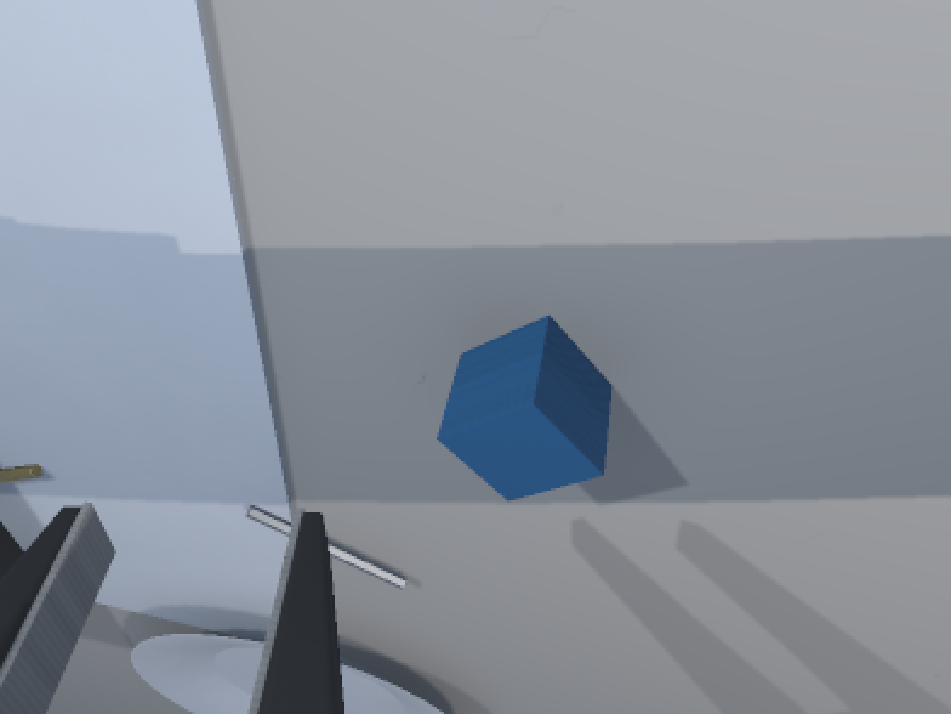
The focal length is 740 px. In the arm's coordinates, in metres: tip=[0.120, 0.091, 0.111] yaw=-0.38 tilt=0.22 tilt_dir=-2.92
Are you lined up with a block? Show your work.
Block: pixel (527, 411)
Where the gripper would land: (358, 211)
Gap right in the picture ~ 0.050 m
Gap up in the picture ~ -0.028 m
Picture right, in the arm's axes = (cos(yaw), sin(yaw)) = (cos(-0.38), sin(-0.38)) = (0.929, -0.371)
Picture up, in the arm's axes = (-sin(yaw), cos(yaw)) = (0.371, 0.929)
Move = gap right * picture right + gap up * picture up = 0.050 * (0.929, -0.371) + (-0.028) * (0.371, 0.929) = (0.036, -0.045) m
Target = tip + move = (0.120, 0.091) + (0.036, -0.045) = (0.156, 0.046) m
Distance to move = sqrt(0.036**2 + (-0.045)**2) = 0.058 m
Lined up (within 0.02 m)? 0.058 >= 0.02, so no
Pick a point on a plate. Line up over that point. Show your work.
Plate: pixel (369, 705)
Where the gripper would land: (358, 211)
Gap right in the picture ~ -0.025 m
Gap up in the picture ~ -0.377 m
Picture right, in the arm's axes = (cos(yaw), sin(yaw)) = (cos(-0.38), sin(-0.38)) = (0.929, -0.371)
Picture up, in the arm's axes = (-sin(yaw), cos(yaw)) = (0.371, 0.929)
Move = gap right * picture right + gap up * picture up = -0.025 * (0.929, -0.371) + (-0.377) * (0.371, 0.929) = (-0.163, -0.341) m
Target = tip + move = (0.120, 0.091) + (-0.163, -0.341) = (-0.043, -0.250) m
Distance to move = sqrt((-0.163)**2 + (-0.341)**2) = 0.378 m
Lined up before the move (within 0.02 m)? 0.378 >= 0.02, so no
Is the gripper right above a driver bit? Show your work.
Driver bit: pixel (336, 550)
Where the gripper would land: (358, 211)
Gap right in the picture ~ -0.025 m
Gap up in the picture ~ -0.176 m
Picture right, in the arm's axes = (cos(yaw), sin(yaw)) = (cos(-0.38), sin(-0.38)) = (0.929, -0.371)
Picture up, in the arm's axes = (-sin(yaw), cos(yaw)) = (0.371, 0.929)
Move = gap right * picture right + gap up * picture up = -0.025 * (0.929, -0.371) + (-0.176) * (0.371, 0.929) = (-0.089, -0.154) m
Target = tip + move = (0.120, 0.091) + (-0.089, -0.154) = (0.031, -0.063) m
Distance to move = sqrt((-0.089)**2 + (-0.154)**2) = 0.178 m
Lined up (within 0.02 m)? 0.178 >= 0.02, so no
